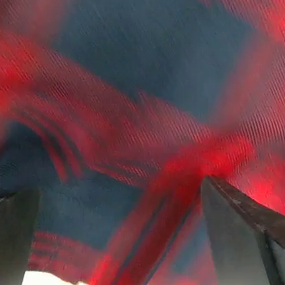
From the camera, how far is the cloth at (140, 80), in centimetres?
Seen from the camera, the cloth at (140, 80) lies at a depth of 12.6 cm.
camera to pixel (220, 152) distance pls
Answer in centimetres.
From where the picture was taken, pixel (220, 152) is about 14.3 cm away.
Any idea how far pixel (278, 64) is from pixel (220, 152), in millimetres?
Going straight from pixel (278, 64) to pixel (220, 152) covers 39 mm.
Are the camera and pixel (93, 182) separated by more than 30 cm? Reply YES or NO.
NO
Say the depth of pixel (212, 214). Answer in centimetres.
Measured from the camera, pixel (212, 214) is 13.5 cm away.
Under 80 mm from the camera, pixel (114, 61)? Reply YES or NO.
NO
